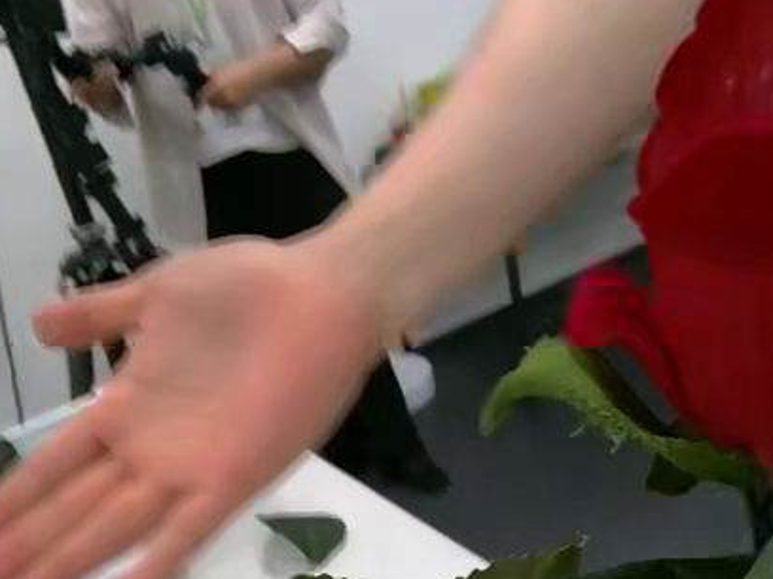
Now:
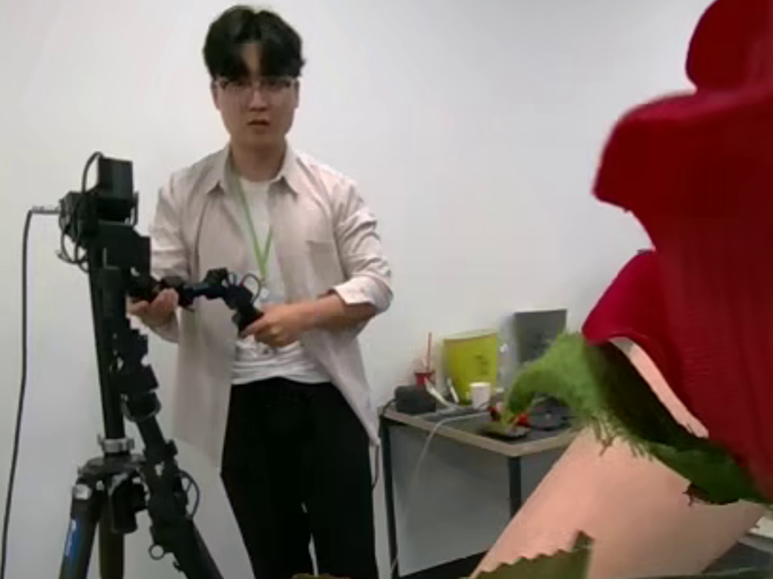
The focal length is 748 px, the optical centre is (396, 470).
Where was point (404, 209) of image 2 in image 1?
out of view
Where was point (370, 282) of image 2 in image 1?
[321, 23]
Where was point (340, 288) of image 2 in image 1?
[289, 34]
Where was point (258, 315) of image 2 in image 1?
[207, 78]
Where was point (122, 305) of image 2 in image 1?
[50, 76]
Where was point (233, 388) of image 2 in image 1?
[204, 172]
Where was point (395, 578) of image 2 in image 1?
[405, 348]
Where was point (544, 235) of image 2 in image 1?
out of view
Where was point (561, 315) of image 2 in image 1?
hidden
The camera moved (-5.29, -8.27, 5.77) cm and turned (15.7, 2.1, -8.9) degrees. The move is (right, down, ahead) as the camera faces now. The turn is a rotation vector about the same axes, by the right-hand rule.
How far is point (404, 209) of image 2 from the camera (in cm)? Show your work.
Match in image 1: out of view, so can't triangulate
Estimated depth: about 244.7 cm
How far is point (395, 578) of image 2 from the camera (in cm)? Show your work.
Match in image 1: (405, 348)
Lens distortion: small
Corrected for the turn = (405, 348) rotated by (-15.7, -2.1, 8.9) degrees = (380, 554)
Shift in y = 554 - 578 = -24 px
Pixels from centre = 554 - 470 = 84 px
Depth = (focal length * move down - pixels from centre * move ahead) / shift = (748 * (-8.27) - 84 * 5.77) / (-24) = (-6185.96 - 484.68) / (-24) = -6670.64 / (-24) = 277.9 cm
